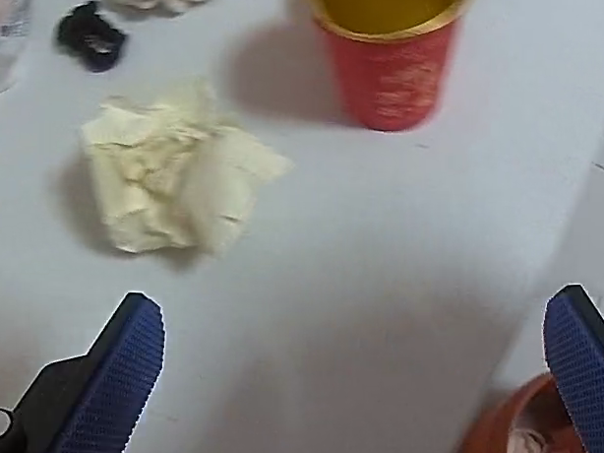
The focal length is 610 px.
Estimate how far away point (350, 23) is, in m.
0.288
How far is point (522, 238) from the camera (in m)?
0.267
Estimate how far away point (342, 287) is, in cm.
25.9
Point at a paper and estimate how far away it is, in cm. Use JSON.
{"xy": [174, 172], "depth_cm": 24.8}
